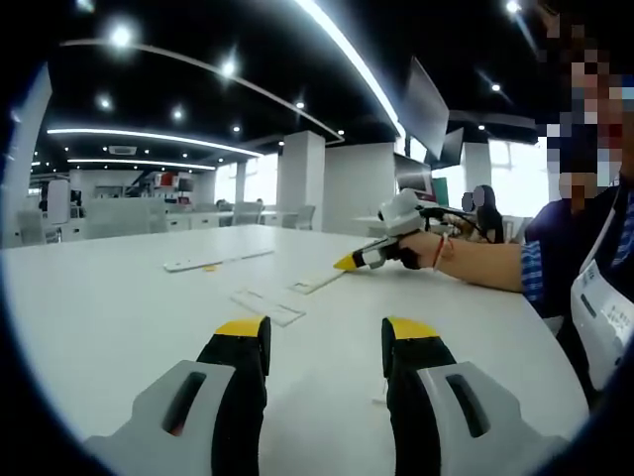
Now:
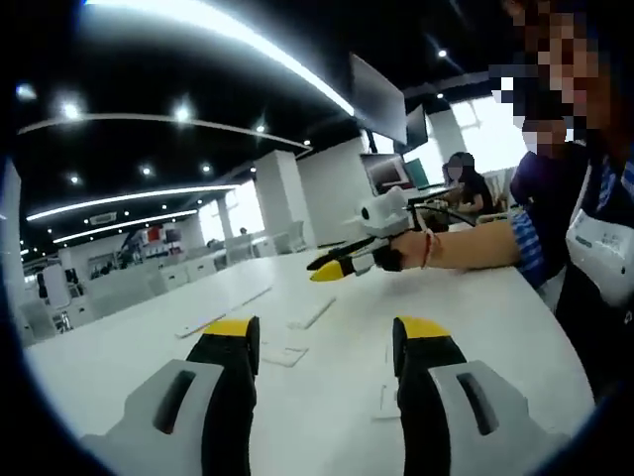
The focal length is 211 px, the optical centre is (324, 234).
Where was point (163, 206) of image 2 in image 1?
[184, 155]
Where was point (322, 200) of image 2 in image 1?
[339, 192]
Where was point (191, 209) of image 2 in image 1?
[210, 165]
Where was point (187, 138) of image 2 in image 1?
[226, 94]
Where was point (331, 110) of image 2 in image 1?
[372, 108]
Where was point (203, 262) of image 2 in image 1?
[208, 217]
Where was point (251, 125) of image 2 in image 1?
[292, 99]
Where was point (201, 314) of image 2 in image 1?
[196, 257]
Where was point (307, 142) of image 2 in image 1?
[341, 132]
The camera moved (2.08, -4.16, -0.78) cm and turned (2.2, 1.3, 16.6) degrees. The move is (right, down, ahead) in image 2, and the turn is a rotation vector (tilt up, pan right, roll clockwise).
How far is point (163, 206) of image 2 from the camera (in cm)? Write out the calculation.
Match in image 1: (184, 155)
Lens distortion: too large to triangulate
Estimated depth ≈ 489.6 cm
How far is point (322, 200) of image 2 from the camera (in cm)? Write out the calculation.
Match in image 1: (339, 192)
Lens distortion: small
With the camera's turn undone = (339, 192) rotated by (-2.2, -1.3, -16.6) degrees = (323, 198)
Disparity in y = 198 − 200 = -2 px, too small to triangulate
Estimated depth ≈ 519.1 cm
